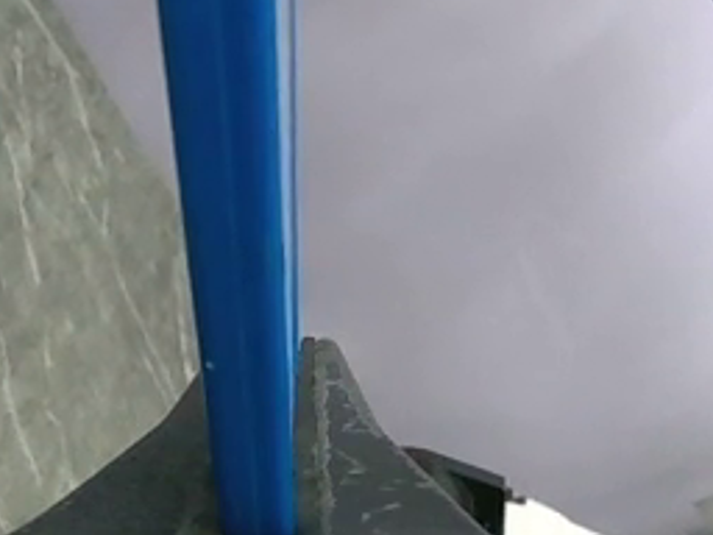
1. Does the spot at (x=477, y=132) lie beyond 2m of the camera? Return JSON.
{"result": false}
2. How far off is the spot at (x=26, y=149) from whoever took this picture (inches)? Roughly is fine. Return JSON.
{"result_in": 22}
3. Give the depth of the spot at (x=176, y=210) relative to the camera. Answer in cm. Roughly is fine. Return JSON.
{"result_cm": 70}
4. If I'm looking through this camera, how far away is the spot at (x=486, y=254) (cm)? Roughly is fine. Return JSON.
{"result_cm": 74}
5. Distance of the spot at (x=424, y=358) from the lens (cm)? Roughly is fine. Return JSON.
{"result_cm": 78}
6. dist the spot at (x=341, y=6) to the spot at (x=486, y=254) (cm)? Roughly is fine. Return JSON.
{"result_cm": 19}
